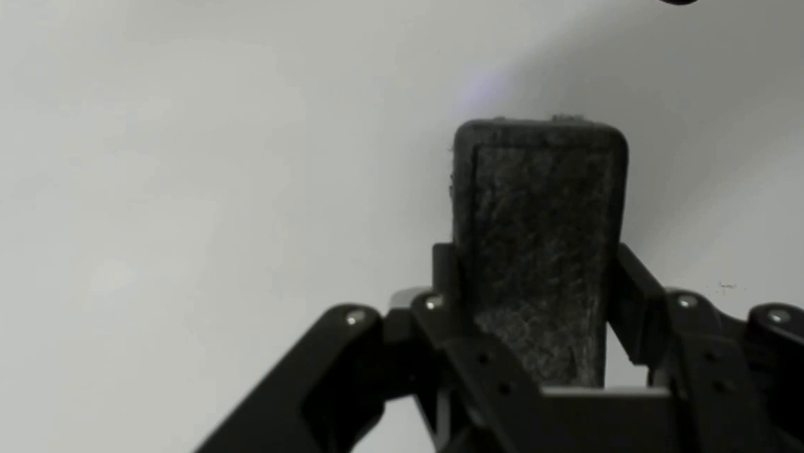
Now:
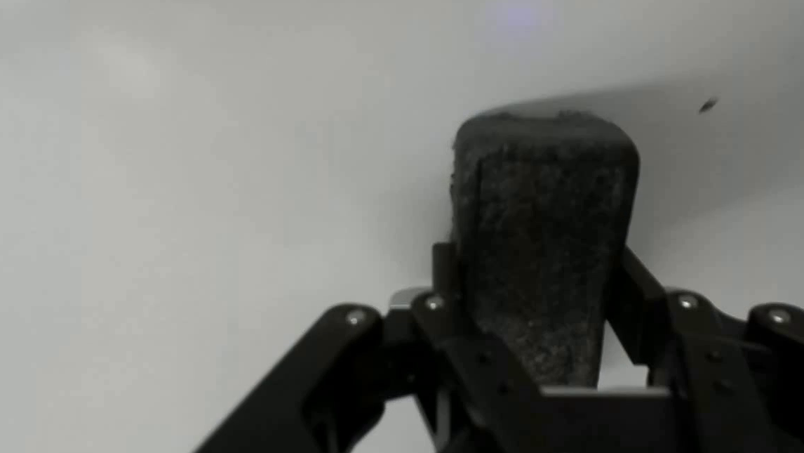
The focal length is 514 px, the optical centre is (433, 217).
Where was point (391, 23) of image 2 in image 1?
hidden
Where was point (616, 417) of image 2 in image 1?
on the gripper
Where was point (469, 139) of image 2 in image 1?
moved
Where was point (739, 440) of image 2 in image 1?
on the gripper
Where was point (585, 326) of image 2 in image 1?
moved
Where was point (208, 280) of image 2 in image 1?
out of view
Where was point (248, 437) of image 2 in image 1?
on the gripper
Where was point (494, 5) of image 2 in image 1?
hidden
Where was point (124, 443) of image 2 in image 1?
out of view
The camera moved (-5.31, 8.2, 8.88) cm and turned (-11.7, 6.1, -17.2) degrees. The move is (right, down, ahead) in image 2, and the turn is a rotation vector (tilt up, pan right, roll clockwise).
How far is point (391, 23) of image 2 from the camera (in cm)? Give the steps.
In image 1: hidden, so can't triangulate
Estimated depth ≈ 15.8 cm
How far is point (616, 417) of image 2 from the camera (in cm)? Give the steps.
In image 1: it moves with the camera, so can't triangulate
Estimated depth ≈ 8.9 cm
